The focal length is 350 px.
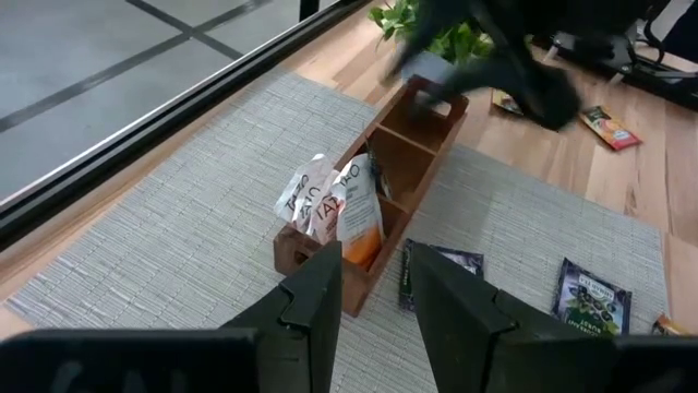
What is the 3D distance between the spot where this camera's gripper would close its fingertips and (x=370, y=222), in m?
0.159

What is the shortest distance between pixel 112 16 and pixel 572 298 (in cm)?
252.2

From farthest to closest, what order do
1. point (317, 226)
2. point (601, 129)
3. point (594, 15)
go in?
point (601, 129), point (317, 226), point (594, 15)

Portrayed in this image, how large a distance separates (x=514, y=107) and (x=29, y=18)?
8.169 ft

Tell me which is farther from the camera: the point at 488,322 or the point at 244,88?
the point at 244,88

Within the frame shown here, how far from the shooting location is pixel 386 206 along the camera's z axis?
0.293 meters

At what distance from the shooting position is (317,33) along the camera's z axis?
52.6cm

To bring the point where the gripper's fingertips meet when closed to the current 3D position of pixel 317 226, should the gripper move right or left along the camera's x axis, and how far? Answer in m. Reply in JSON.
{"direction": "left", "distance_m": 0.033}

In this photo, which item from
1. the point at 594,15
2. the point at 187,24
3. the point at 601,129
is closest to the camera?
the point at 594,15

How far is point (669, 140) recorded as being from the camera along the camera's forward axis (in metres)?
0.496

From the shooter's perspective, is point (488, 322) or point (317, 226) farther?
point (317, 226)

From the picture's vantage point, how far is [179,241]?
0.296m

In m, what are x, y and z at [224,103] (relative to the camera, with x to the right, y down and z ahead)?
(-0.147, -0.112, 0.407)

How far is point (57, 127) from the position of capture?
1.444 m

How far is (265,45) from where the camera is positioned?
18.39 inches

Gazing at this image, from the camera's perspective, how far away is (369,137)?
34.5cm

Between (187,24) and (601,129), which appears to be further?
(187,24)

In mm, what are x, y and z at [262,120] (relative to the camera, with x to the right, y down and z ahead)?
(-100, -90, 399)

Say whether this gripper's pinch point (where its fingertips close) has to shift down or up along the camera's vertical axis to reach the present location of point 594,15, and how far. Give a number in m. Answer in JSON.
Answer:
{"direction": "up", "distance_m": 0.117}

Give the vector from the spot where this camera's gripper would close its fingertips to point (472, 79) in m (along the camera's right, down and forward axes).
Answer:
(0.075, -0.104, 0.138)

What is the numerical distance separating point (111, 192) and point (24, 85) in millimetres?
1824

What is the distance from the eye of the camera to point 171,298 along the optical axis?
267mm

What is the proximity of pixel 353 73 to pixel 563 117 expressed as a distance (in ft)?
0.979

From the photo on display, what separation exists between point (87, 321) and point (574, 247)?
0.428m

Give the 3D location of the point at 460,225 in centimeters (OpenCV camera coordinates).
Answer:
(10.9, 2.5, 35.0)

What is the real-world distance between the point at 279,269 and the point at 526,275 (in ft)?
0.734

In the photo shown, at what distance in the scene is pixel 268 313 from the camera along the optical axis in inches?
2.51
